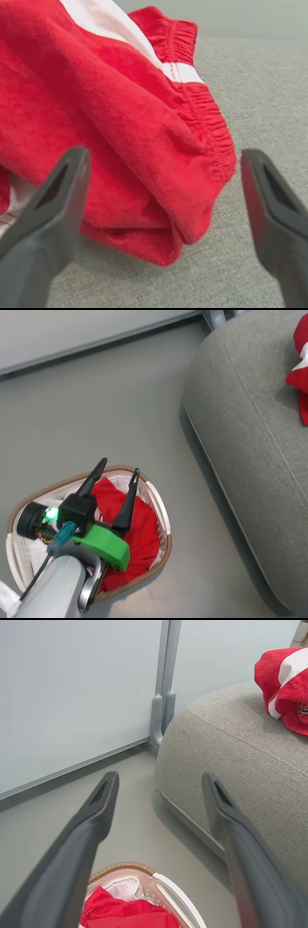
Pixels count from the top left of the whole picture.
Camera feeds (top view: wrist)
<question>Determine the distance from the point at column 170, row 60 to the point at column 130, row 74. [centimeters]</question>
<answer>Approximately 5.3 centimeters.</answer>
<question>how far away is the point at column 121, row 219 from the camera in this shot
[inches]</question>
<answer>Maybe 6.9 inches.</answer>
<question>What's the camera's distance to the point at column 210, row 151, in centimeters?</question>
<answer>It's 18.5 centimeters away.</answer>
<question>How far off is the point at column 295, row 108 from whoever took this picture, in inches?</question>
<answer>That's 14.6 inches.</answer>
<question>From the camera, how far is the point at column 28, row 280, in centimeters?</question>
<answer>7.5 centimeters or so.</answer>
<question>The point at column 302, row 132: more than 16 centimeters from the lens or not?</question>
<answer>yes</answer>
